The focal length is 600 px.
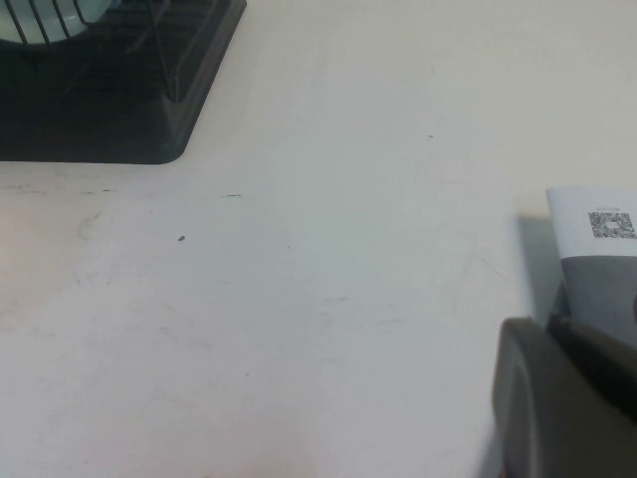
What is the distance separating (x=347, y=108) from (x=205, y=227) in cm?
16.4

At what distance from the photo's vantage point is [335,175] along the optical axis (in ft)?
1.27

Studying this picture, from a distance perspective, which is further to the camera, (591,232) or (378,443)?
(591,232)

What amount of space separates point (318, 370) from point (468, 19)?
43.0 centimetres

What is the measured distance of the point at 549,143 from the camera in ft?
1.33

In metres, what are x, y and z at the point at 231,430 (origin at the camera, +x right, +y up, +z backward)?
(-0.033, -0.077, -0.251)

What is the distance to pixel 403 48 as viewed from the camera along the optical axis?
528 mm

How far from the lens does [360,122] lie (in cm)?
43.5

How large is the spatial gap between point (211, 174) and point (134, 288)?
106 mm

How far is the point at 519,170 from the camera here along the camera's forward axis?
0.38m

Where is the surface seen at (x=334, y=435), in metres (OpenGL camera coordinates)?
(0.010, -0.078, -0.247)

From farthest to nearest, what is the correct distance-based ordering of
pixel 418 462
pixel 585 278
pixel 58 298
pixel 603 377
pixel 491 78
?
1. pixel 491 78
2. pixel 58 298
3. pixel 585 278
4. pixel 418 462
5. pixel 603 377

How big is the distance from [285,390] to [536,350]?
0.18 m

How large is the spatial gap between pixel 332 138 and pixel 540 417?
13.93 inches

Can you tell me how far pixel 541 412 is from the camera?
0.08 meters

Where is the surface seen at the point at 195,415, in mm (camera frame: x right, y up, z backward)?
(-49, -72, -256)

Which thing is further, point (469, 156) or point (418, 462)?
point (469, 156)

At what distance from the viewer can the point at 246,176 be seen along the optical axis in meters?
0.39

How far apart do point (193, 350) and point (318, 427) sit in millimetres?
72

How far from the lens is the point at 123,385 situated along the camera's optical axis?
0.883ft

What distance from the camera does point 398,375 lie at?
26.8cm

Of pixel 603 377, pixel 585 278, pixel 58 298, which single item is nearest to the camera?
pixel 603 377
